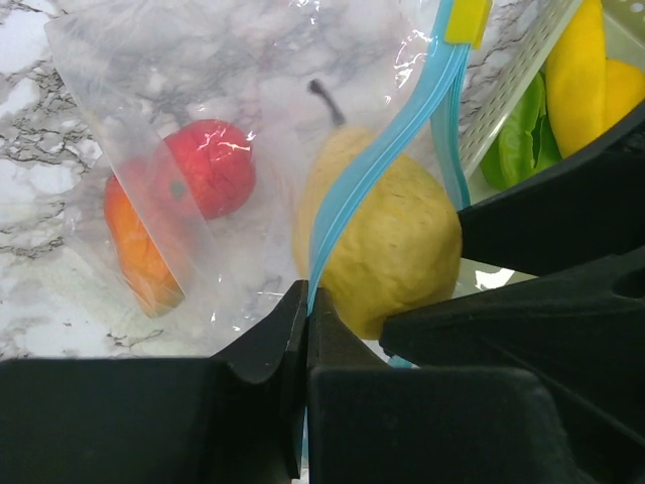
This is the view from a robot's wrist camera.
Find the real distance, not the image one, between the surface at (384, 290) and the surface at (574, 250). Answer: About 3.4 inches.
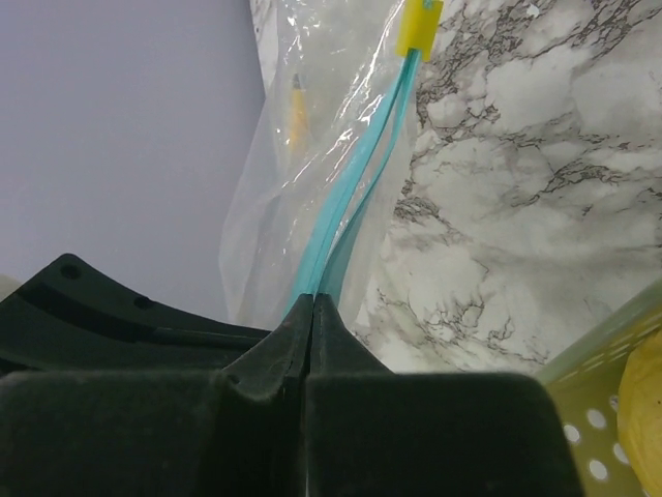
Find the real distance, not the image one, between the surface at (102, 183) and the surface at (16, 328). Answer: About 20.2 inches.
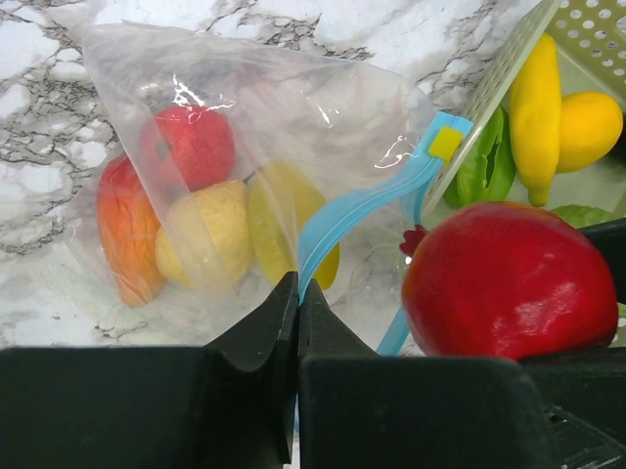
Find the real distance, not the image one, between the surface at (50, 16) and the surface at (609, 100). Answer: About 18.0 inches.
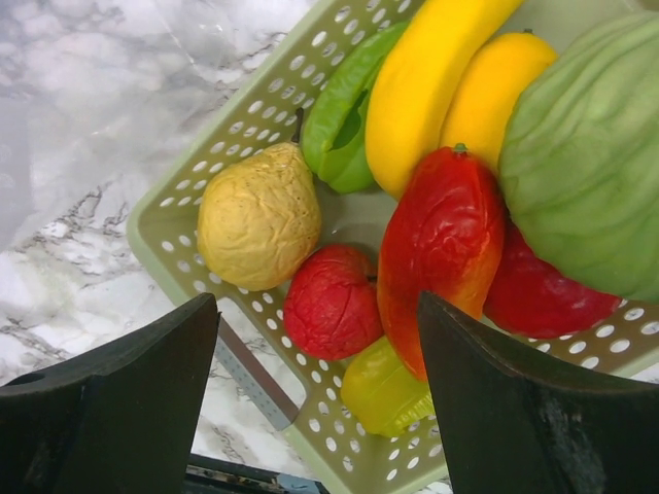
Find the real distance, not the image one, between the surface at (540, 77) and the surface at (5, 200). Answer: About 16.2 inches.
